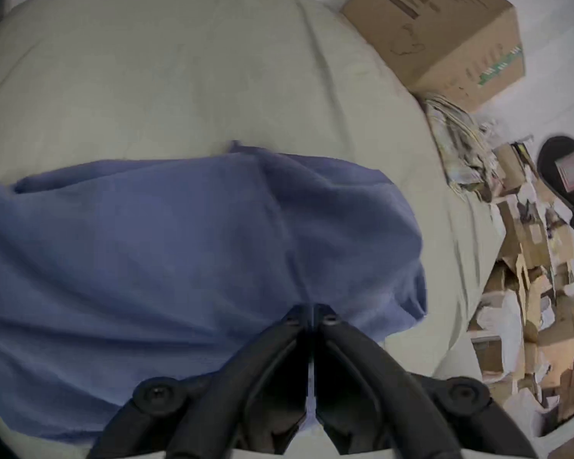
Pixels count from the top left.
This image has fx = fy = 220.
Query: Could you estimate how far pixel [172, 198] is from the camera?
Result: 132 mm
Query: What's the z-distance of pixel [246, 195] from the camera?
Result: 157 mm
Query: Is pixel [368, 351] less than 100 mm from the camera? (Y/N)
Result: Y
Query: Which of the two, pixel [467, 324] or pixel [441, 139], is further from the camera?
Result: Pixel [441, 139]
Query: How far is pixel [463, 144] away from pixel [441, 139]?
Result: 99 mm
Query: Pixel [265, 130] — depth?
Result: 193 mm
Query: So how far away from us is pixel [463, 144] in this picture?
Result: 444 mm
